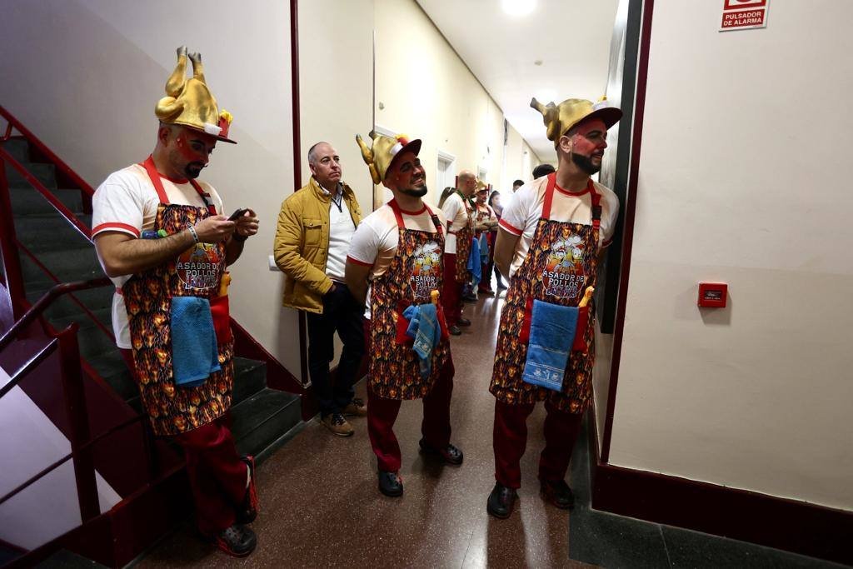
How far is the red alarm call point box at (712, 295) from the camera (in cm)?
168.0
